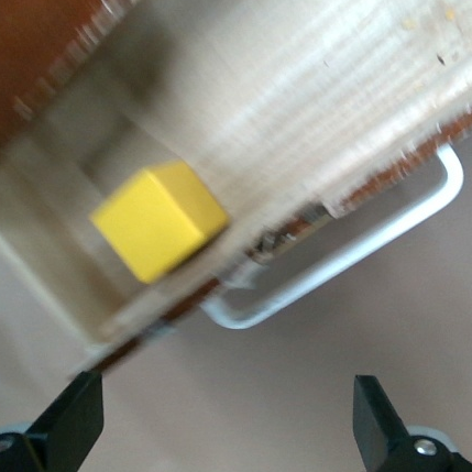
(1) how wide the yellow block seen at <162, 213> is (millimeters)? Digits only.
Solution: 63
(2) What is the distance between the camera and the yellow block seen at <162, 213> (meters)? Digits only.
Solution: 0.229
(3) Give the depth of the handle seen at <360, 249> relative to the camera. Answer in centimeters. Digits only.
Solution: 23.7
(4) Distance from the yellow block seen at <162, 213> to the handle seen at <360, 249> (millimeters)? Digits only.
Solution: 110
